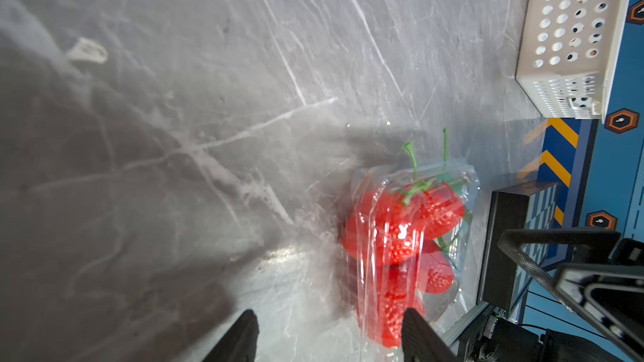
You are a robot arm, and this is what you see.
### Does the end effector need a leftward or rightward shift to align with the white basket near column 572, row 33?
Aligning the TCP with the white basket near column 572, row 33 requires a shift to the right.

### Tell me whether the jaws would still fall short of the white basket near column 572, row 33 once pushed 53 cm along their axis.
No

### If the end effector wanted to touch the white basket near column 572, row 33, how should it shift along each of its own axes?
The fingertips will meet the white basket near column 572, row 33 after a gripper-frame move of 27.3 cm right, 11.3 cm up and 25.1 cm forward.

